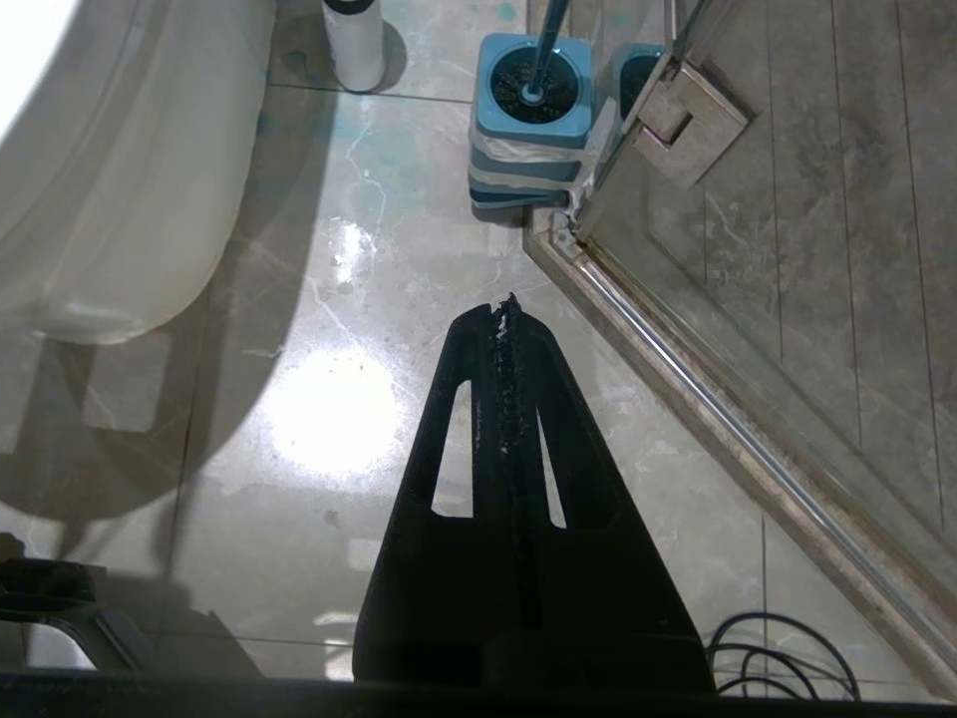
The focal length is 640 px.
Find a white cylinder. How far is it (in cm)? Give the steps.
Position in the image: (358, 46)
Endpoints: (330, 46), (383, 43)
Apparent size = √((383 − 330)² + (46 − 43)²) = 53 px
Physical size ≈ 5.5 cm
Distance from the camera = focal length × physical size / apparent size = 640 × 5.5 / 53 = 66.4 cm
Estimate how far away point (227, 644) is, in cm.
58.3
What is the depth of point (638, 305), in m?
0.57
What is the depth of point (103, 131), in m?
0.30
